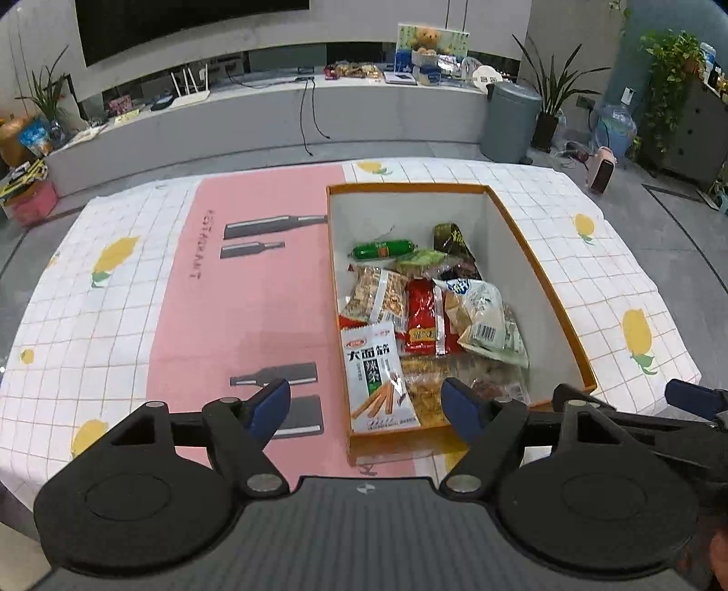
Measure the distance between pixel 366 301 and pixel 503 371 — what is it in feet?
0.53

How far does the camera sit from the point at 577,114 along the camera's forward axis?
1622 millimetres

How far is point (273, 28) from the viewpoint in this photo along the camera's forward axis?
3.815 ft

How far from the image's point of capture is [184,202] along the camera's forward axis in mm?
533

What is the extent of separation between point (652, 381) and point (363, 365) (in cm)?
41.0

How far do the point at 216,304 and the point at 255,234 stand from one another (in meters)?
0.13

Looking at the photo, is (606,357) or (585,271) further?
(585,271)

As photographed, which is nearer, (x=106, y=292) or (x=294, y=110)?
(x=106, y=292)

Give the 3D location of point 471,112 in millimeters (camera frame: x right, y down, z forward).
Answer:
(505, -914, 1391)

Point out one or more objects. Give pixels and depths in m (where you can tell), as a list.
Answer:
- red packet (423, 316): 0.350 m
- long low counter (273, 114): 1.313 m
- orange box (542, 277)
- pink mat (264, 309): 0.394 m
- pale bag (485, 314): 0.300 m
- grey bin (510, 121): 1.243 m

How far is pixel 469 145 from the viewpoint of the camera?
1.53 m

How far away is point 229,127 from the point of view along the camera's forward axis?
4.327ft

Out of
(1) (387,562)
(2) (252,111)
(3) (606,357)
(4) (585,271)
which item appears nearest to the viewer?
(1) (387,562)

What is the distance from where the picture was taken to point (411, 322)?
1.149ft

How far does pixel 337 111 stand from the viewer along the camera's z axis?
1.35m

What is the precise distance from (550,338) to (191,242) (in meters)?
0.49

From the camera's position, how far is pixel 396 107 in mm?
1358

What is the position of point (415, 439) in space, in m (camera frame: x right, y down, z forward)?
(0.039, 0.106, 0.251)
